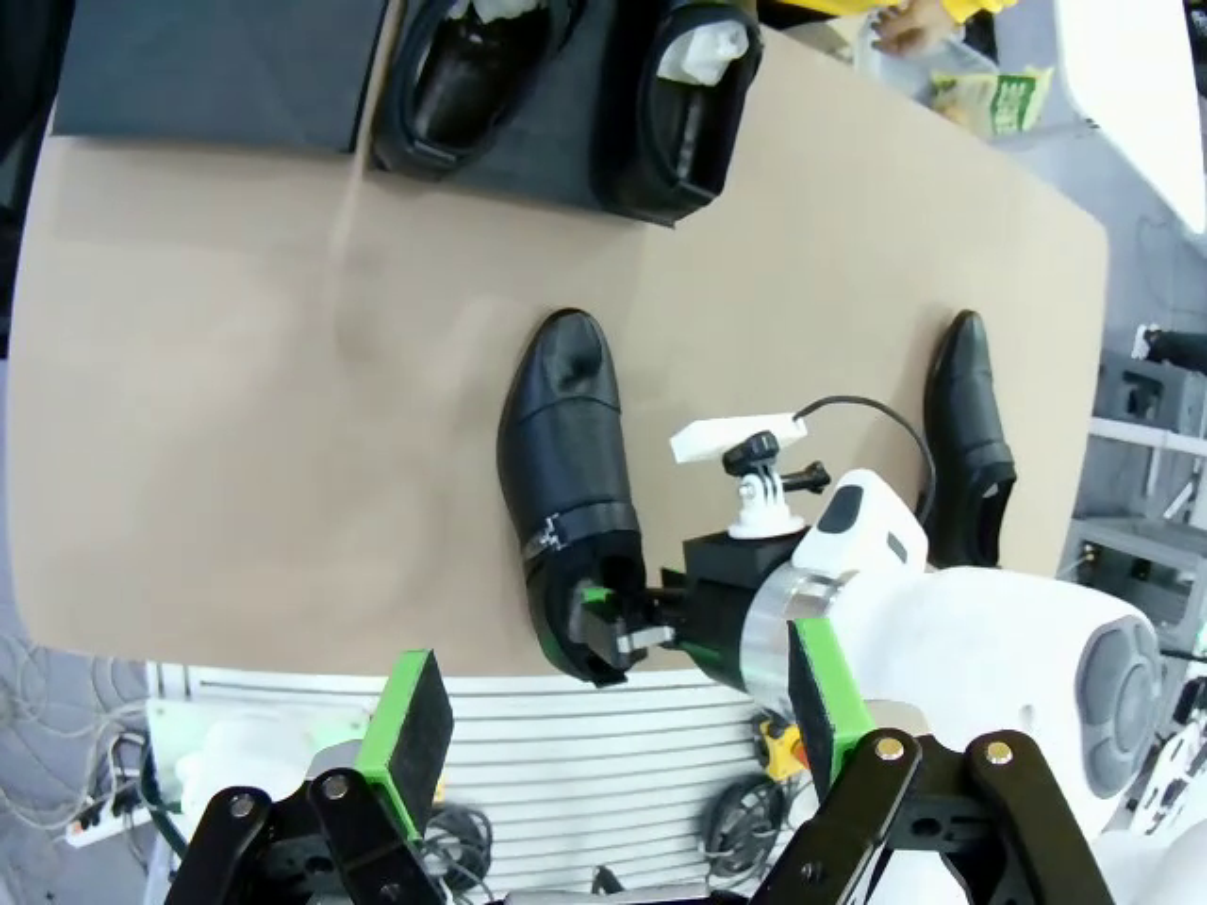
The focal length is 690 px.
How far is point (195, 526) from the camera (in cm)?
44.1
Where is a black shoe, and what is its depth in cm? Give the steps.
Position in the image: (562, 472)
Opposite edges: (510, 508), (629, 490)
Size in the image = √((629 − 510)² + (508 − 490)²) = 120 px
Physical size ≈ 8.8 cm
Distance from the camera = focal length × physical size ÷ size in the image = 690 × 8.8 ÷ 120 = 50.6 cm
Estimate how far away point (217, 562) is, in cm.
45.2
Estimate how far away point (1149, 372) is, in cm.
204.2
